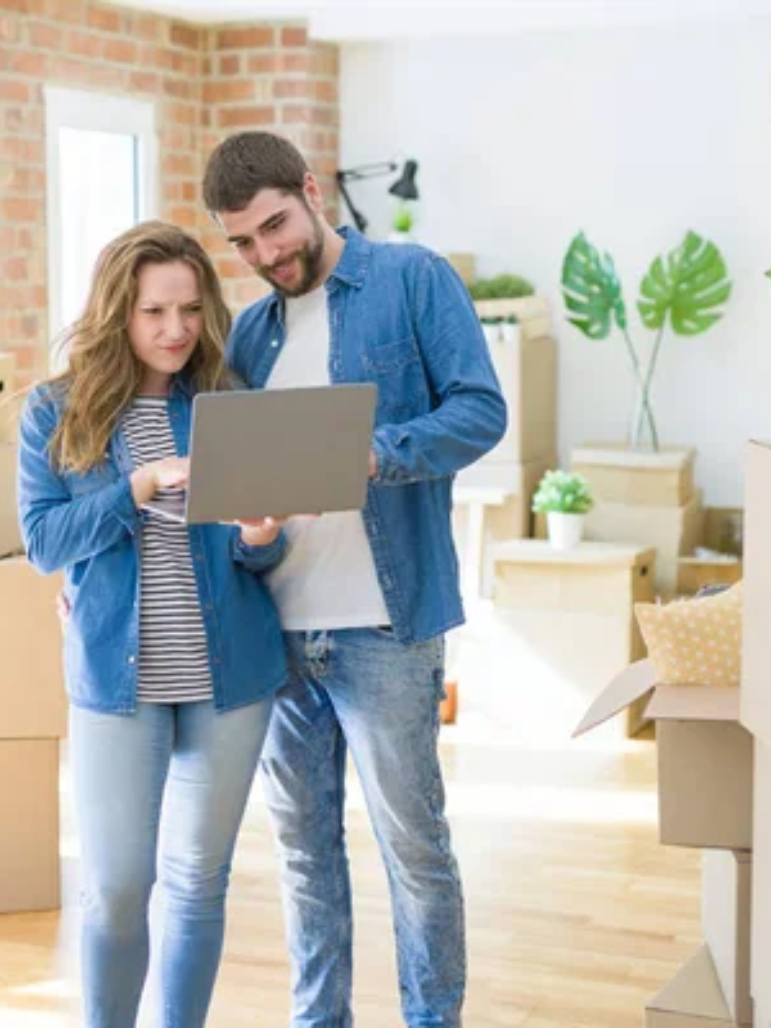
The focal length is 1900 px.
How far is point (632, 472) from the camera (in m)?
6.04
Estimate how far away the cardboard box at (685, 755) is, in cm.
261.5
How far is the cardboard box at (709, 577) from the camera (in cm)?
599.2
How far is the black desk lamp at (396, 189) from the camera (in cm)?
654.3
